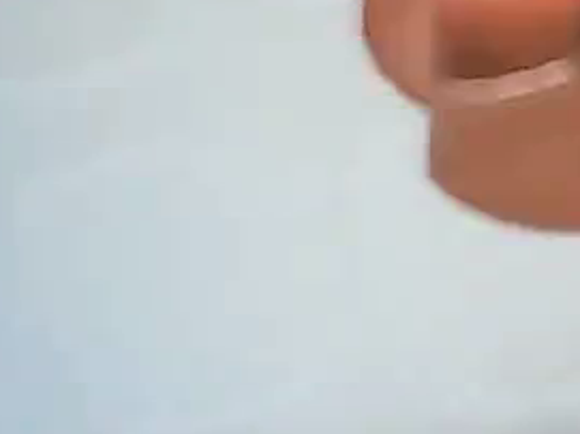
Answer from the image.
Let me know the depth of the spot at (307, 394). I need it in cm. 27.1 cm
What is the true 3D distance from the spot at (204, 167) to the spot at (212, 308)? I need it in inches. 1.5 in
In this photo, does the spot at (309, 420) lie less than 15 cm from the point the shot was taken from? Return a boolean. False
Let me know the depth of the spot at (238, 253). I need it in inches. 10.5 in
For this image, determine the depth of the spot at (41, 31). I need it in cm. 25.9 cm
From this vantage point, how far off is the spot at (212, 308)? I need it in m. 0.270 m
